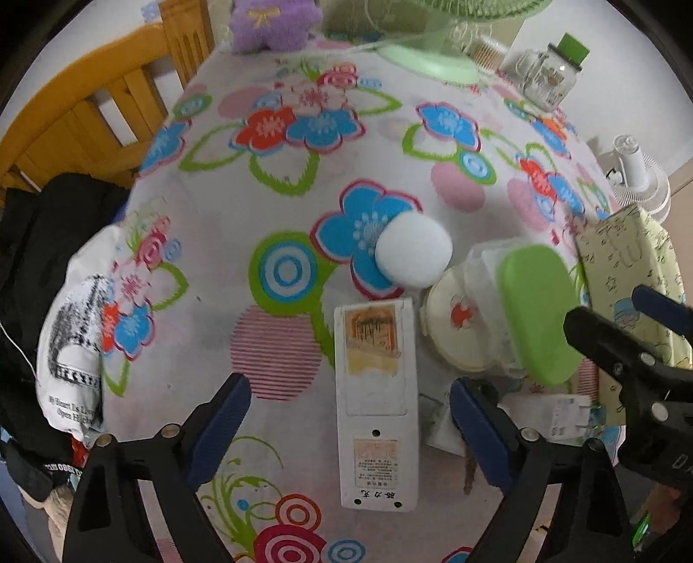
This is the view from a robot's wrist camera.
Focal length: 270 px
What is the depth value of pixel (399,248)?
6.3 inches

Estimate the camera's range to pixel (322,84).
8.9 inches

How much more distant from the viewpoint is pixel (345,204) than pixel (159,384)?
1.8 inches

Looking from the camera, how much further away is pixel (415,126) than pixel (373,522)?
3.4 inches

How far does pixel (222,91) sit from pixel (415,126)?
8.9 inches

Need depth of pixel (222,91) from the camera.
8.3 inches

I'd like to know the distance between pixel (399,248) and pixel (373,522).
7.2 inches

